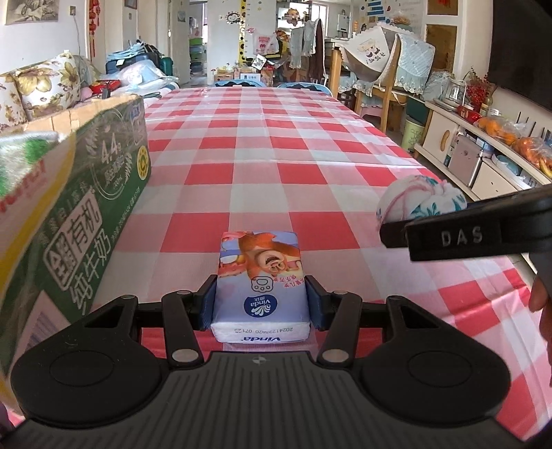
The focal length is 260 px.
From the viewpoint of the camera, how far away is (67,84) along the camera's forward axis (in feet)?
2.753

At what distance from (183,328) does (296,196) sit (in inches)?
6.96

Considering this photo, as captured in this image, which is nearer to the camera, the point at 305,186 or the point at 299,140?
the point at 305,186

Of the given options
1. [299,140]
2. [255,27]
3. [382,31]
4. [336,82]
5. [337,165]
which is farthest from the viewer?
[255,27]

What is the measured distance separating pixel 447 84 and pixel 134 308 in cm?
186.5

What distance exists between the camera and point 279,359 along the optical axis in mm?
58

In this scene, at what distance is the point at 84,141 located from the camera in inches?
4.93

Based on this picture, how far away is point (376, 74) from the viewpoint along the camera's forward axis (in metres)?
1.466

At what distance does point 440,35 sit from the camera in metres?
1.156

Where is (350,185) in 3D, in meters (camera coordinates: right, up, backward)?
(0.090, 0.034, -0.249)

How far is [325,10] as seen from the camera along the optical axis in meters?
3.522

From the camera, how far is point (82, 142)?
12.3 centimetres

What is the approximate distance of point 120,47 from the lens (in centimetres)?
186.6

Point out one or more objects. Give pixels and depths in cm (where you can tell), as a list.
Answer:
- yellow-edged package (31, 207)
- green milk carton box (90, 207): 13.6 cm
- red-and-white checked tablecloth (276, 137): 34.6 cm

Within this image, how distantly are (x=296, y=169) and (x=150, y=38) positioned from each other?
371.8cm

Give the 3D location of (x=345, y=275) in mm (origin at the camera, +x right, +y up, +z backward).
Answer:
(54, -37, -159)

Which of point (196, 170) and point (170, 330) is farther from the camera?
point (196, 170)

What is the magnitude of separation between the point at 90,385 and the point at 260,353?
1.76 inches
